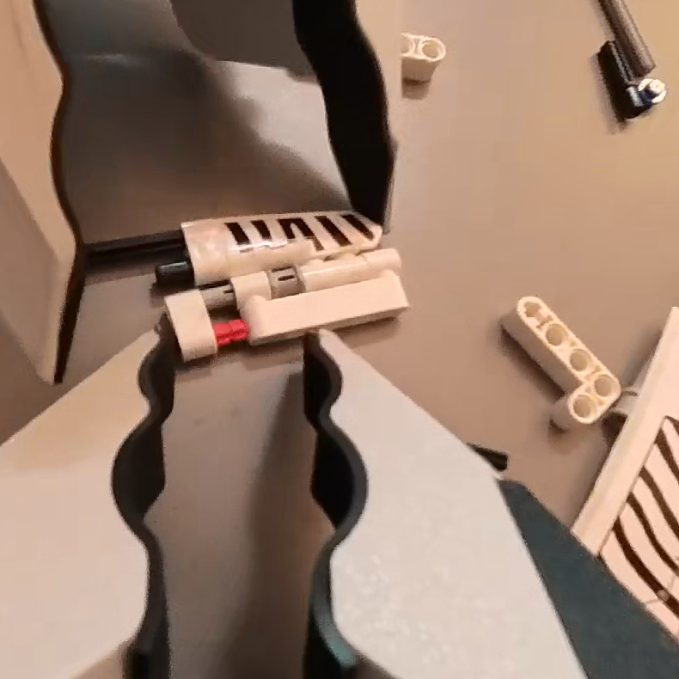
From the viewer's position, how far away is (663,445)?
0.567 feet

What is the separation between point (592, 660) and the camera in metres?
0.071

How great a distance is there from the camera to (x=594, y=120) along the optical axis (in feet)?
0.691

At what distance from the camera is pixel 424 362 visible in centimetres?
17.0

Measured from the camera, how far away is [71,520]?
80 mm

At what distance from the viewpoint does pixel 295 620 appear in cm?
14.0

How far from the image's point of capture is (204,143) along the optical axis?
0.175 metres

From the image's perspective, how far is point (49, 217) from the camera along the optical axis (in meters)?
0.102

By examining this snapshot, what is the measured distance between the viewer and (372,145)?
15.8 centimetres

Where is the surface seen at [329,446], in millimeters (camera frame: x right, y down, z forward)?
(-2, 16, 104)
